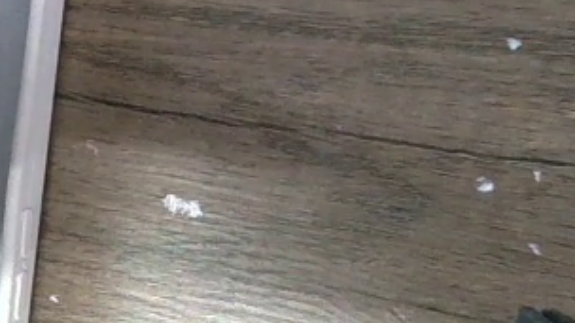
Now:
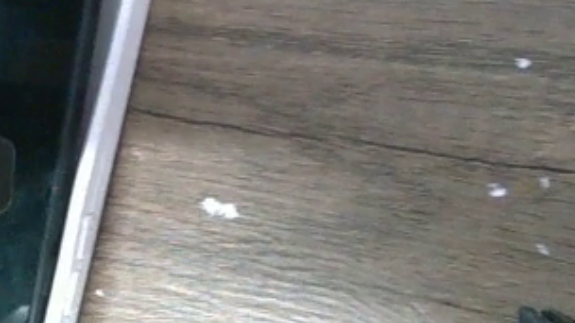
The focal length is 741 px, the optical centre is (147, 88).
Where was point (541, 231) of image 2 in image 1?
[533, 229]
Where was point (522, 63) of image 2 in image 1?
[513, 43]
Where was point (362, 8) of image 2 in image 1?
out of view
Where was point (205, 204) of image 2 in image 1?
[166, 202]
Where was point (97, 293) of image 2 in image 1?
[51, 299]
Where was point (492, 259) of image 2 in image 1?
[480, 260]
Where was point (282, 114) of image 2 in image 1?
[249, 102]
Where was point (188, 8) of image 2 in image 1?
out of view
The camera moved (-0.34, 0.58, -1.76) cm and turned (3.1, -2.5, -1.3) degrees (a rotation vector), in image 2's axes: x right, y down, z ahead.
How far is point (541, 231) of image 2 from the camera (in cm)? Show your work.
In image 1: (533, 229)
Lens distortion: small
Corrected for the turn = (533, 229) rotated by (-3.1, 2.5, 1.3) degrees = (576, 284)
Parallax in y = 284 − 231 = 53 px
Pixels from centre = 284 − 88 = 196 px
Depth = (focal length × move down − pixels from centre × move ahead) ÷ parallax = (741 × 0.58 − 196 × (-1.76)) ÷ 53 = (429.78 − (-344.96)) ÷ 53 = 774.74 ÷ 53 = 14.6 cm
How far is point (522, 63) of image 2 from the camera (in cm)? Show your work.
In image 1: (513, 43)
Lens distortion: small
Corrected for the turn = (513, 43) rotated by (-3.1, 2.5, 1.3) degrees = (554, 91)
Parallax in x = 554 − 522 = 32 px
Pixels from centre = 554 − 147 = 407 px
Depth = (focal length × move right − pixels from centre × move ahead) ÷ parallax = (741 × (-0.34) − 407 × (-1.76)) ÷ 32 = (-251.94 − (-716.32)) ÷ 32 = 464.38 ÷ 32 = 14.5 cm
